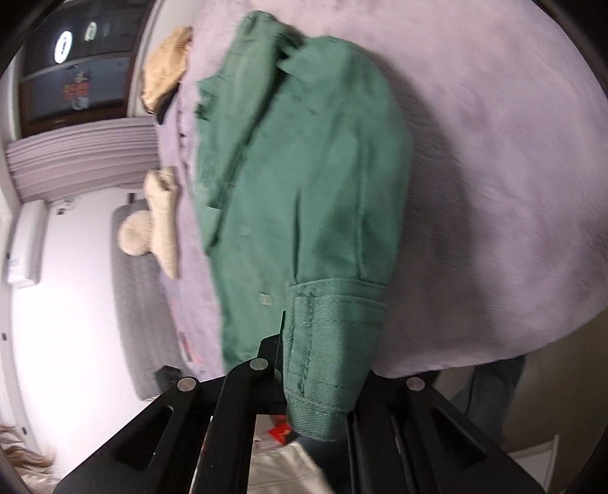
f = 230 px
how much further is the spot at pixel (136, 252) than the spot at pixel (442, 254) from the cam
52.5 inches
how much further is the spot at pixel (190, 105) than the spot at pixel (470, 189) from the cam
21.3 inches
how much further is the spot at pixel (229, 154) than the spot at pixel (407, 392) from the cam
10.9 inches
